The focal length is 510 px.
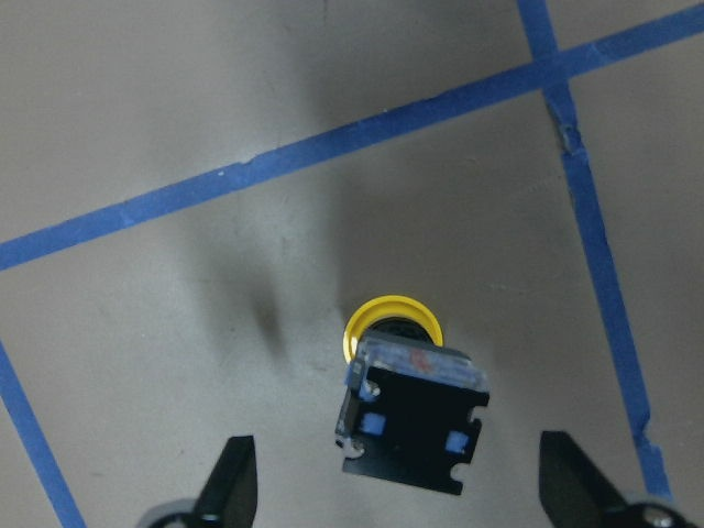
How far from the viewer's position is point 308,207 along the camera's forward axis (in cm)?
19.4

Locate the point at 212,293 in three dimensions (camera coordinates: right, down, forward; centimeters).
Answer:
(-5.5, 1.1, 19.9)

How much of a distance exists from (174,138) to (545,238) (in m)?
0.145

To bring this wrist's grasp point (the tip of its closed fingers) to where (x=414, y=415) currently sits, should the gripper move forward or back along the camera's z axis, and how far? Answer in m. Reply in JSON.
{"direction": "back", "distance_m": 0.025}

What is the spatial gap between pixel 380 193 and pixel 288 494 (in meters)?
0.130

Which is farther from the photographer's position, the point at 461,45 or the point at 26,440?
the point at 26,440

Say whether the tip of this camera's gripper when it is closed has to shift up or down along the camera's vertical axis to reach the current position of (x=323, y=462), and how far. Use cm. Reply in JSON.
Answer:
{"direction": "down", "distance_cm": 2.4}

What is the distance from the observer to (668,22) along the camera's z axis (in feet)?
0.606

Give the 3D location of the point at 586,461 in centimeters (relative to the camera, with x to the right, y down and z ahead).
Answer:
(5.8, 4.9, 12.7)

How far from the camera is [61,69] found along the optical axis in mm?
185

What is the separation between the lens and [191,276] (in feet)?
0.649

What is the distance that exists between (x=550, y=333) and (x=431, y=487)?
3.63 inches

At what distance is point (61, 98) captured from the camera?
187 mm

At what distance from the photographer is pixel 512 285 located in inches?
7.85

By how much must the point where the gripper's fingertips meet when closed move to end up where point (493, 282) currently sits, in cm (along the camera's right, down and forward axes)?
(4.2, -5.1, 3.9)

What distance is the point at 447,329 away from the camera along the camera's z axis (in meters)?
0.202

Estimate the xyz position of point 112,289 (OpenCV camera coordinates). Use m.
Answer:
(-0.094, 0.009, 0.198)

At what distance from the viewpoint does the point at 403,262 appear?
19.8 cm

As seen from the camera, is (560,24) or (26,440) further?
(26,440)

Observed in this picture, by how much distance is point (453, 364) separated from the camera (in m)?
0.141

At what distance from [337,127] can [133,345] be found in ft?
0.383

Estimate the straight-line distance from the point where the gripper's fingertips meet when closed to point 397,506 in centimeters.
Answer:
7.0

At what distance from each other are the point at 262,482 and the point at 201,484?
25 mm

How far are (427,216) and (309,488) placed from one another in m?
0.123

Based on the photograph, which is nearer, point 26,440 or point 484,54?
point 484,54
